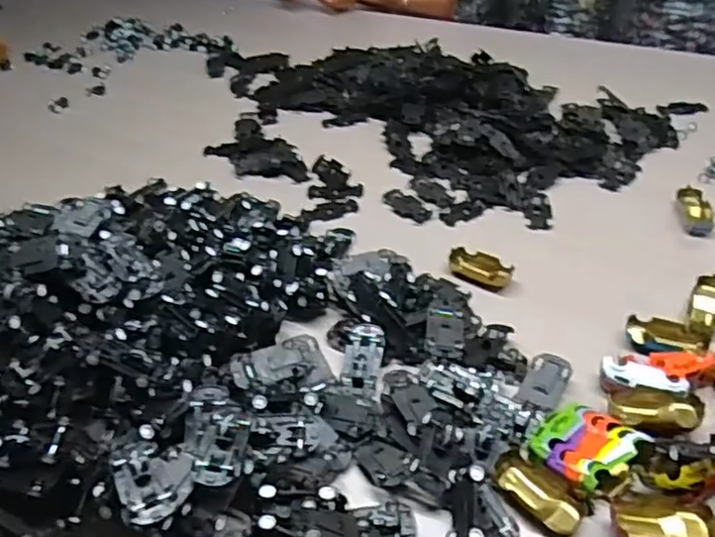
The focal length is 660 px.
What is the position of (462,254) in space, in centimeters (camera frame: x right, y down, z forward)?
(10.4, -1.4, 64.6)

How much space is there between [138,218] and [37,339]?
19.3 centimetres

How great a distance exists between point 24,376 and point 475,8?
2.31 metres

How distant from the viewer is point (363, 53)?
3.367 ft

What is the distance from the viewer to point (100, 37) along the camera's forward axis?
47.41 inches

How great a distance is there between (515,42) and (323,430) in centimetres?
79.9

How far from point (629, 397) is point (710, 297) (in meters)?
0.15

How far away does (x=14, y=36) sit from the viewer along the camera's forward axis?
118.6 centimetres

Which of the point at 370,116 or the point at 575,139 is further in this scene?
the point at 370,116

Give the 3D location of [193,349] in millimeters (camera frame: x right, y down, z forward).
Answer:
(-131, 64, 526)

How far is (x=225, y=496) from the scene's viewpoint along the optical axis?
0.43m

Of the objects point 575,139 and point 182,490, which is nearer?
point 182,490

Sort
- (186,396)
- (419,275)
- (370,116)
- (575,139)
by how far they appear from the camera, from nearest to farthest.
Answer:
1. (186,396)
2. (419,275)
3. (575,139)
4. (370,116)

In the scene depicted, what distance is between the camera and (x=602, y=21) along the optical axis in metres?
2.22

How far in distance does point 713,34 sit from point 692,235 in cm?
170.2

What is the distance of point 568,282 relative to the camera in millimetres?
628

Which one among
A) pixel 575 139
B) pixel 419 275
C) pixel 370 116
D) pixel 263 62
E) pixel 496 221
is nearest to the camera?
pixel 419 275

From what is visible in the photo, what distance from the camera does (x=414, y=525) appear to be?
44.3 cm

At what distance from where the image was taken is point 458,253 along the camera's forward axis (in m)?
0.64

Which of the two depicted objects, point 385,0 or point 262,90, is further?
point 385,0

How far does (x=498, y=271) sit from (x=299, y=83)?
508mm

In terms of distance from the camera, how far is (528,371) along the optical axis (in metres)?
0.53

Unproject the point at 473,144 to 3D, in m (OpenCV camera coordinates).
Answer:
(0.139, -0.148, 0.780)
